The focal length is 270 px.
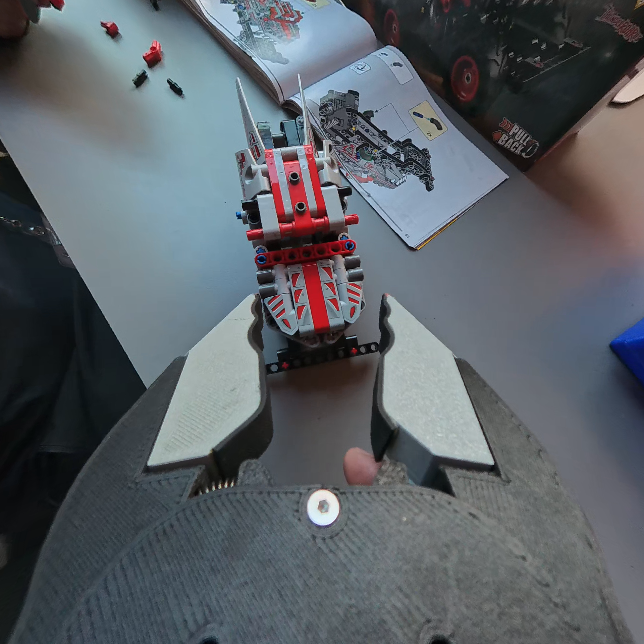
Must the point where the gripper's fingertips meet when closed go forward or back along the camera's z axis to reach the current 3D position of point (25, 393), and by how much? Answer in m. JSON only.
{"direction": "forward", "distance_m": 0.071}

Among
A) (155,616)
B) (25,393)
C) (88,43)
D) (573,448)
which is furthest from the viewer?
(88,43)

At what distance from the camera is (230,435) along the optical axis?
6.6 centimetres

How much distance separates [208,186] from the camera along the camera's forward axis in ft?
0.766

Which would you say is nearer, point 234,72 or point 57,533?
point 57,533

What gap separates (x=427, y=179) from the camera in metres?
0.251

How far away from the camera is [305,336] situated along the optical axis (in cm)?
14.7

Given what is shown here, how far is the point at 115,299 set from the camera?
20.4 centimetres

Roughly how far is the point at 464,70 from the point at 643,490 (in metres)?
0.369

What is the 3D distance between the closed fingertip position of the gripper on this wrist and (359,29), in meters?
0.305

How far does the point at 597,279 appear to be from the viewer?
0.778 feet

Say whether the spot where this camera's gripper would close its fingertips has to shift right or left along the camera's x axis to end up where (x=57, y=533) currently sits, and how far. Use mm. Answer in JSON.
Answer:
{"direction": "left", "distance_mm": 47}

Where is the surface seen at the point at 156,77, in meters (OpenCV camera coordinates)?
(-0.158, -0.233, 0.258)

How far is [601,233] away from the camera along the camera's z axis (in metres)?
0.250

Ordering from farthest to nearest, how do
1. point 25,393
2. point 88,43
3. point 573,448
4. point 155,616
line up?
1. point 88,43
2. point 25,393
3. point 573,448
4. point 155,616

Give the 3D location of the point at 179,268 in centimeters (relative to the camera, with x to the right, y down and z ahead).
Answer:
(-11.3, -4.3, 21.4)

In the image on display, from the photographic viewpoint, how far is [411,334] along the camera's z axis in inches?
4.07

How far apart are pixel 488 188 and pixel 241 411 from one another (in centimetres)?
29.5

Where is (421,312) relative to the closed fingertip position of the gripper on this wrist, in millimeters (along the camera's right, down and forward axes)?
(81, 7, 66)

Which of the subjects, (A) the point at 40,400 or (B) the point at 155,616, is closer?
(B) the point at 155,616

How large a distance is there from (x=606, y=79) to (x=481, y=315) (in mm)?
176

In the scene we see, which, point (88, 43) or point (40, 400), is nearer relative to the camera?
point (40, 400)

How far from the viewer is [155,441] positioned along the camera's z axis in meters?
0.065

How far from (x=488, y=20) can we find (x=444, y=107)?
65 mm

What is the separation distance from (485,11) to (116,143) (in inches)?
12.65

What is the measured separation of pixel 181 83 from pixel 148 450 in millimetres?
337

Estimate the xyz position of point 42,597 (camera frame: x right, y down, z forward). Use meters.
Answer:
(-0.044, 0.043, 0.042)
